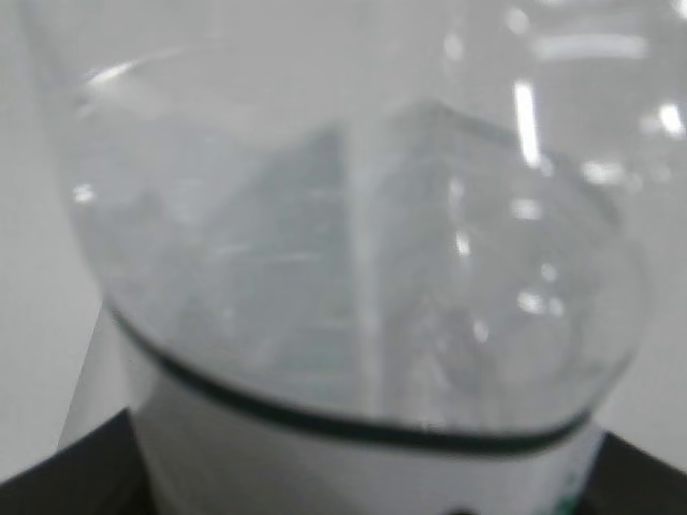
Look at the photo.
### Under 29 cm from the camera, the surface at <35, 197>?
Nope.

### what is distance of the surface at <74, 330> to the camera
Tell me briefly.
The surface at <74, 330> sits about 42.7 cm away.

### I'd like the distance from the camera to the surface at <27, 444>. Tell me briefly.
The camera is 38.4 cm from the surface at <27, 444>.

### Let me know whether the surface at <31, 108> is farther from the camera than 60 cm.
Nope.

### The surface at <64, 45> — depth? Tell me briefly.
40.1 cm from the camera.

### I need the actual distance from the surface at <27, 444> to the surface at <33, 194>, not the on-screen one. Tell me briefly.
That's roughly 18.1 cm.

